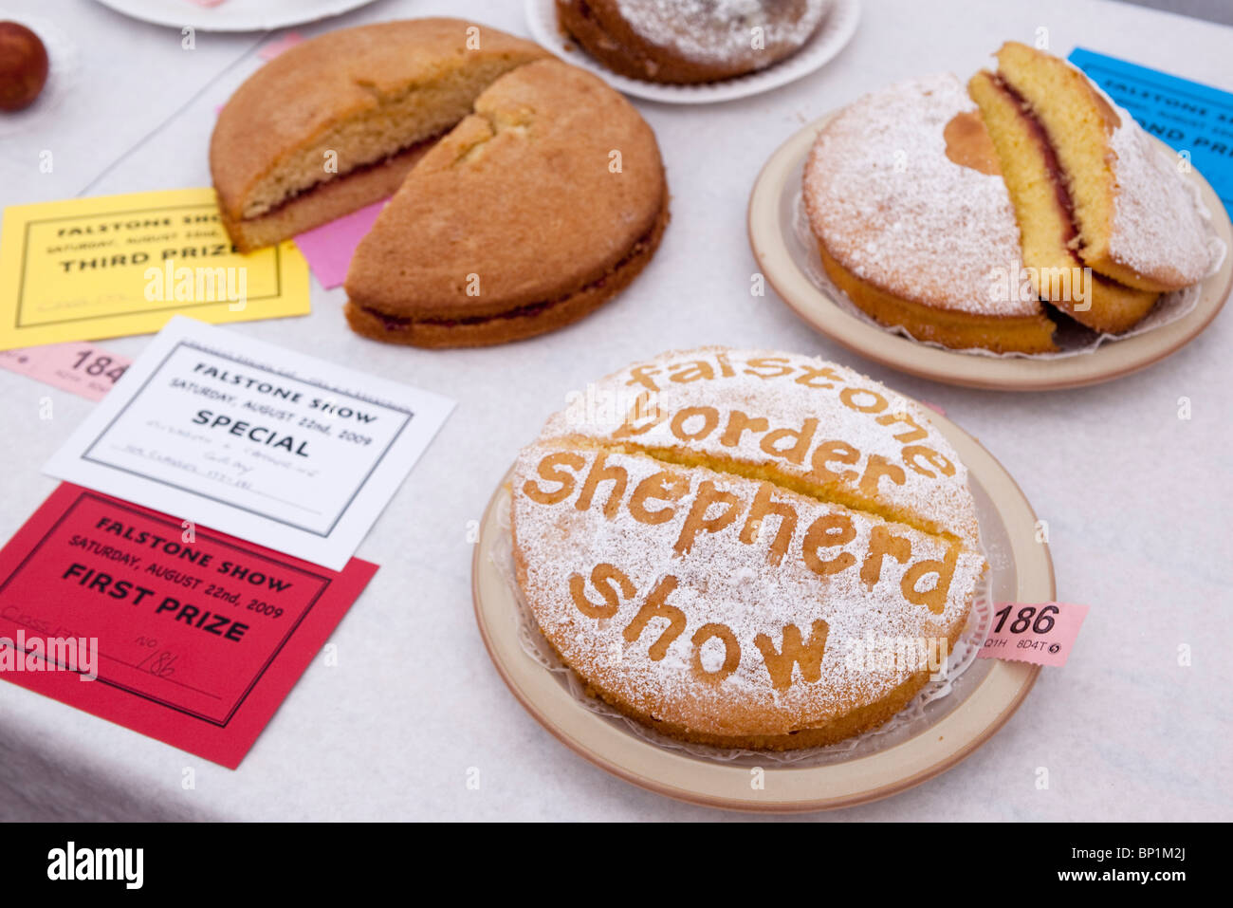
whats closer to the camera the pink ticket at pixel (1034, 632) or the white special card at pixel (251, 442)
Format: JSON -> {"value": "pink ticket"}
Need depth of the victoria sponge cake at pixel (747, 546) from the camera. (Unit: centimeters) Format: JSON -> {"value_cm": 56.6}
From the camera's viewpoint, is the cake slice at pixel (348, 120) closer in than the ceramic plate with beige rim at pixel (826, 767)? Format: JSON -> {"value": false}
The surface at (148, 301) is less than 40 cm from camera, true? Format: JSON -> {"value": false}
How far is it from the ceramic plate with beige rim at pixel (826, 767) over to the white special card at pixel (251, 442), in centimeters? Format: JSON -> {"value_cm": 32.6}
